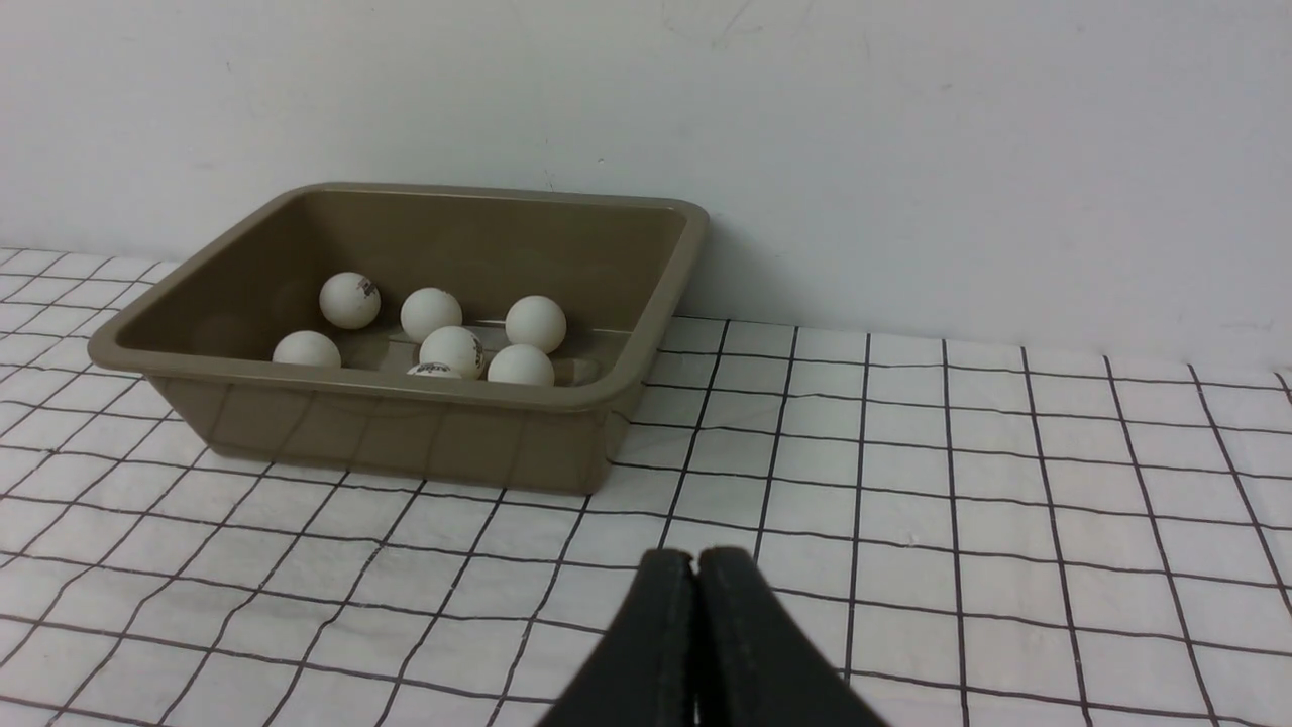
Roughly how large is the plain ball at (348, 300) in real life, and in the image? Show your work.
Physical size ≈ 3.9 cm
Edge pixels: (322, 287), (376, 314)
Apparent size = √((376 − 322)² + (314 − 287)²) = 60 px
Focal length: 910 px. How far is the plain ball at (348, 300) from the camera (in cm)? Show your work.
Distance from the camera = focal length × physical size ÷ apparent size = 910 × 3.9 ÷ 60 = 59.1 cm
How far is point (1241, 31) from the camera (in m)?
0.464
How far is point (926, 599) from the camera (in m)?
0.429
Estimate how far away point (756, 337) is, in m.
0.627
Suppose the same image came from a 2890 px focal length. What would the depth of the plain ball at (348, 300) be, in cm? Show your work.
Distance from the camera = focal length × physical size ÷ apparent size = 2890 × 3.9 ÷ 60 = 187.8 cm
